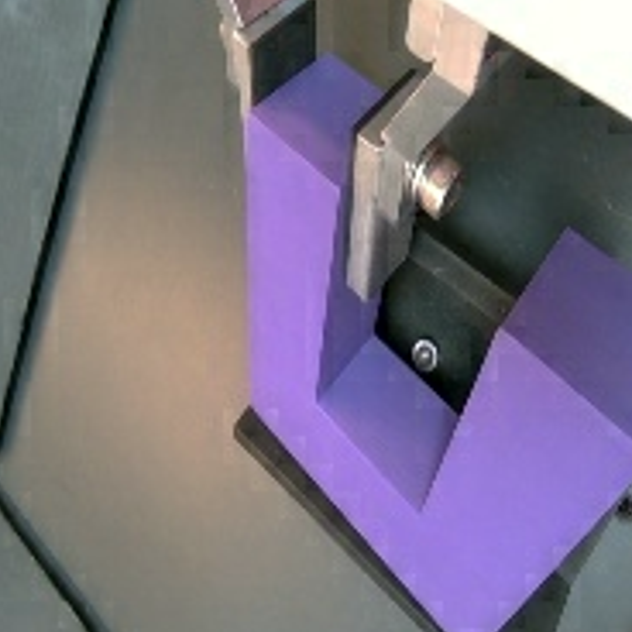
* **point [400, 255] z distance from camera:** 141 millimeters.
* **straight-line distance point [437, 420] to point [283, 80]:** 91 millimeters.
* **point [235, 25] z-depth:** 126 millimeters.
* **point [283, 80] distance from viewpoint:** 137 millimeters.
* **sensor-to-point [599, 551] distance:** 189 millimeters.
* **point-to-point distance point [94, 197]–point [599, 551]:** 254 millimeters.
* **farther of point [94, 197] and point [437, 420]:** Point [94, 197].
